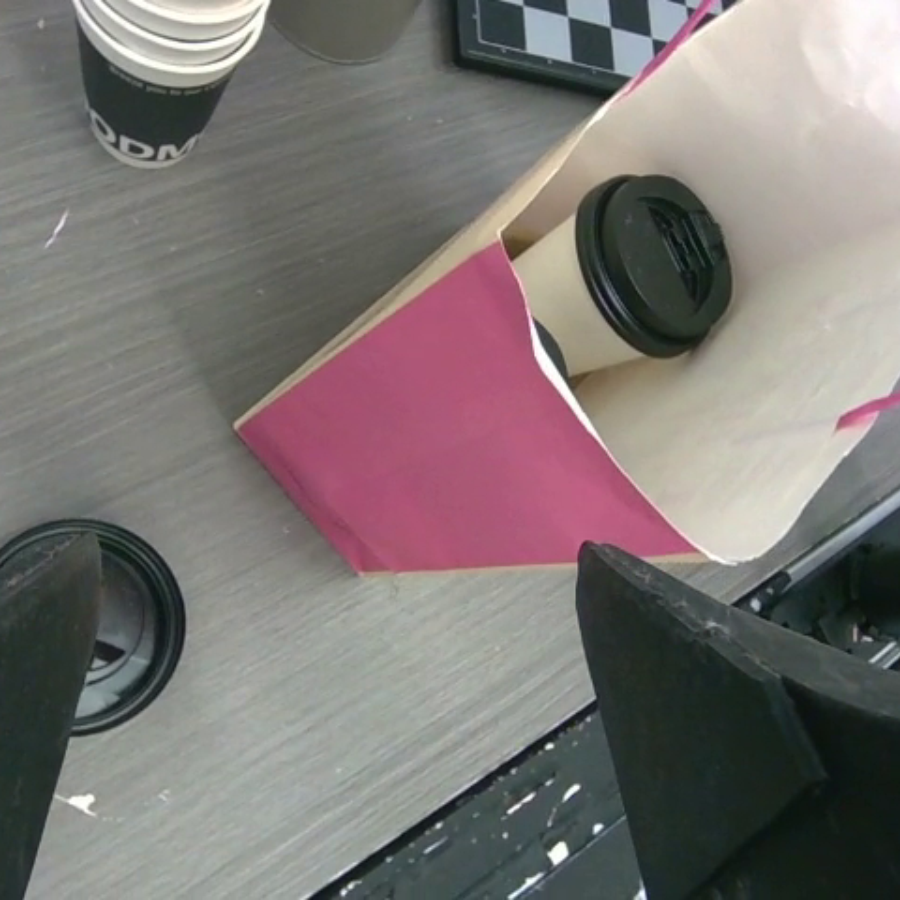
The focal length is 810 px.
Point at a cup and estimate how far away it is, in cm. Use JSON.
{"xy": [154, 92], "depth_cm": 37.4}
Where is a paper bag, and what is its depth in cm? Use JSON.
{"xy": [822, 113], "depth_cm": 32.0}
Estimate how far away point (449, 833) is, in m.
0.44
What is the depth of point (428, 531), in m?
0.33
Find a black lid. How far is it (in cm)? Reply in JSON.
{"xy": [651, 244], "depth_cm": 36.8}
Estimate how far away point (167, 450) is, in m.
0.43
